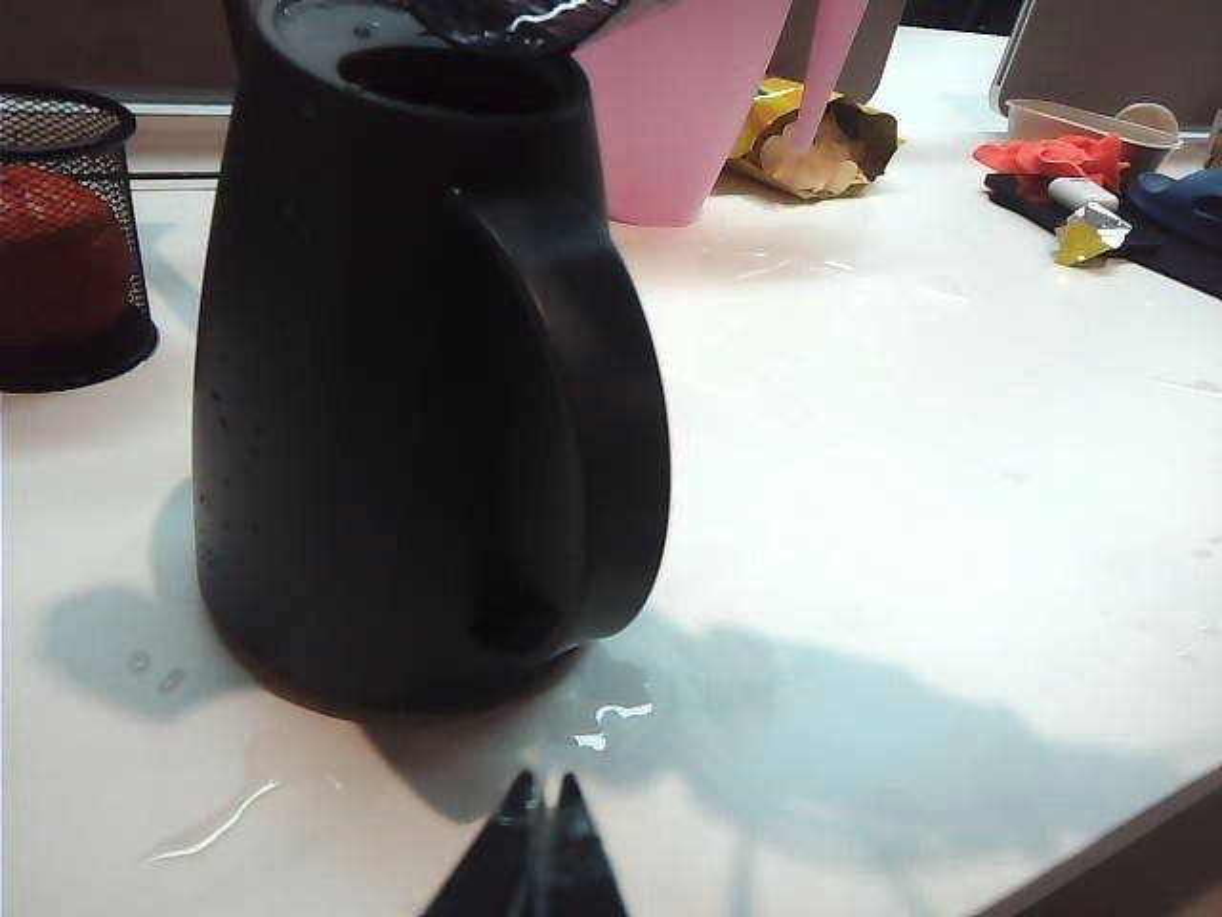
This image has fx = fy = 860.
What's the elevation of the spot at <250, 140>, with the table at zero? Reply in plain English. Measured up from the table, the spot at <250, 140> is at 147 millimeters.
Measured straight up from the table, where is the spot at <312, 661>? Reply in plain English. Measured up from the table, the spot at <312, 661> is at 22 millimeters.
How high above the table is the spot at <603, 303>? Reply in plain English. The spot at <603, 303> is 139 millimeters above the table.
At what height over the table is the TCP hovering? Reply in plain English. The tool tip's height over the table is 128 millimeters.
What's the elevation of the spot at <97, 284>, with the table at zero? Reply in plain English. Relative to the table, the height of the spot at <97, 284> is 37 millimeters.
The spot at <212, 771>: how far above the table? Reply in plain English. The spot at <212, 771> is 0 millimeters above the table.
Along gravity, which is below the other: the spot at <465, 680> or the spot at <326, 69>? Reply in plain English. The one that's lower is the spot at <465, 680>.
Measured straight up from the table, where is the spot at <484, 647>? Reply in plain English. The spot at <484, 647> is 34 millimeters above the table.
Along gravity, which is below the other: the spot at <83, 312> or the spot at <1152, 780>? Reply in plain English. The one that's lower is the spot at <1152, 780>.
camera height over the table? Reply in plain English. The lens's height over the table is 215 millimeters.
